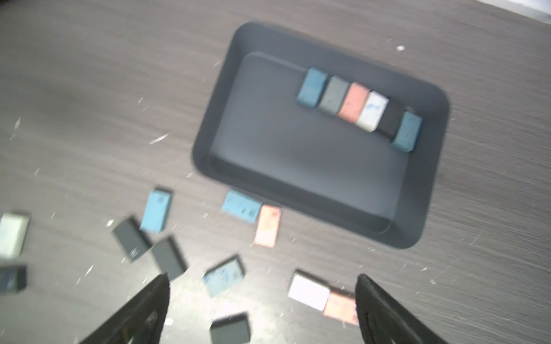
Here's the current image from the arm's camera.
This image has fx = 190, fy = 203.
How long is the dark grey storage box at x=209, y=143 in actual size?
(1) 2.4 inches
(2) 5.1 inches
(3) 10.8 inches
3
